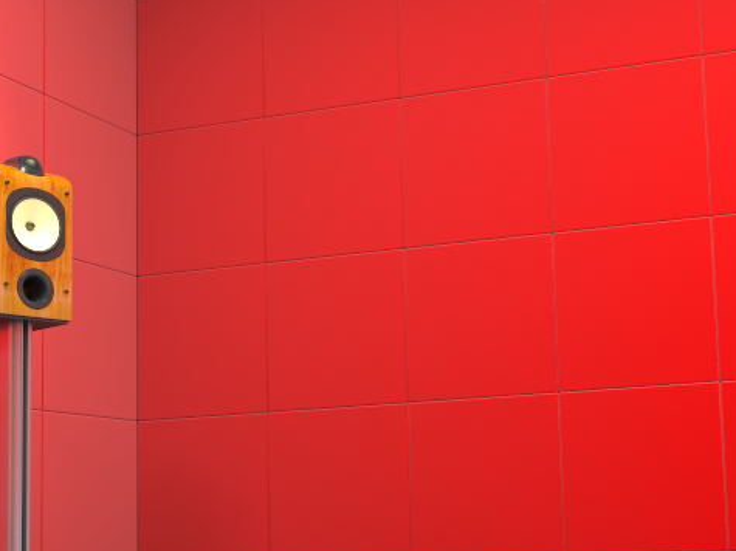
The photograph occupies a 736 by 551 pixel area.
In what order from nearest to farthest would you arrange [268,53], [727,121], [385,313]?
[727,121] < [385,313] < [268,53]

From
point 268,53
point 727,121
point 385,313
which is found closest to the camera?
point 727,121

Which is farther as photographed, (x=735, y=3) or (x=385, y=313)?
(x=385, y=313)

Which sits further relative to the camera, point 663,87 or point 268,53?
point 268,53

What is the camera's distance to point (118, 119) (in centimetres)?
488

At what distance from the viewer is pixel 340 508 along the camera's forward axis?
14.5ft

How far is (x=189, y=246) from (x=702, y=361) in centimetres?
182

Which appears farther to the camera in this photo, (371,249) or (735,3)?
(371,249)

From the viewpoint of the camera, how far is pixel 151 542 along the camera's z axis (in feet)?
15.4

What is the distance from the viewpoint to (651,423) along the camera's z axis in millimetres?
4026

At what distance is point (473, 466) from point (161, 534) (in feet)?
3.71

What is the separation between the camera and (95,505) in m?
4.52

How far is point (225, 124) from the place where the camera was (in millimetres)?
4824

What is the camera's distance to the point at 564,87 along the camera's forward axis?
4.32 m

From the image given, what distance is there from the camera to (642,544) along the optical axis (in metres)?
3.98

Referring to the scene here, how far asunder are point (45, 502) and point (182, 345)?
0.73 m

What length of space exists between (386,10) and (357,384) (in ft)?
4.08

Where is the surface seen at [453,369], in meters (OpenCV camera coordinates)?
(0.27, 0.30, 4.32)

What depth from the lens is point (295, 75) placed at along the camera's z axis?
474cm

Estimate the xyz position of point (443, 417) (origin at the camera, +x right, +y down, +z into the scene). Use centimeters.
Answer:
(24, 45, 431)

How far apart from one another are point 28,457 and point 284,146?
1.63 meters

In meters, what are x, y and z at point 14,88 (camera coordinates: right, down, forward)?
(-1.06, -0.56, 4.39)

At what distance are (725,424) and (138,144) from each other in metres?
2.28
